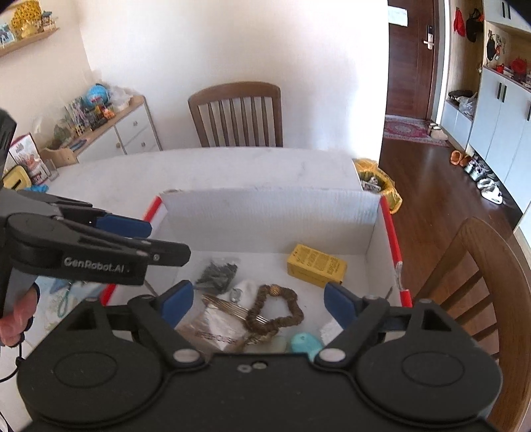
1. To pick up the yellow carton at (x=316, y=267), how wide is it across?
41 mm, roughly.
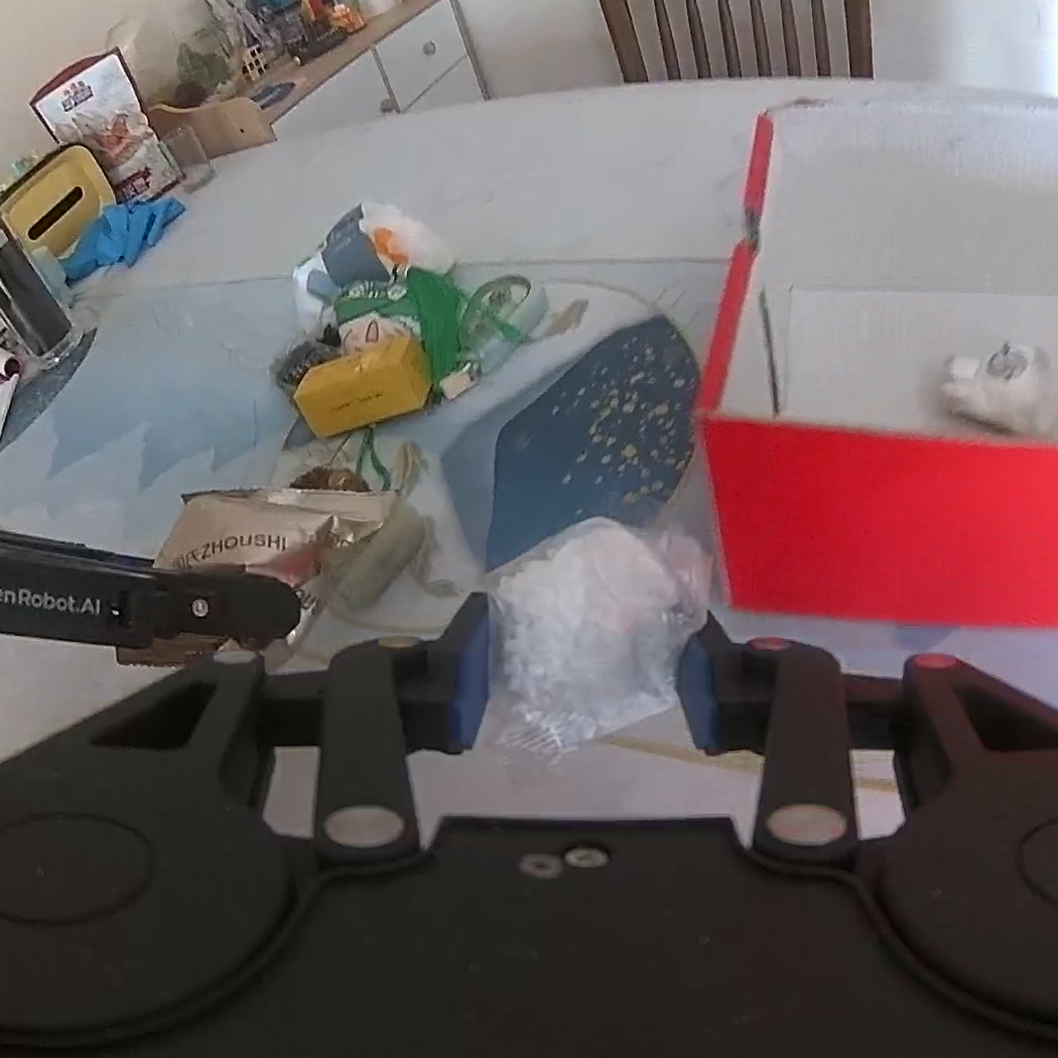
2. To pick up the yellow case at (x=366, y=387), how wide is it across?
42 mm, roughly.
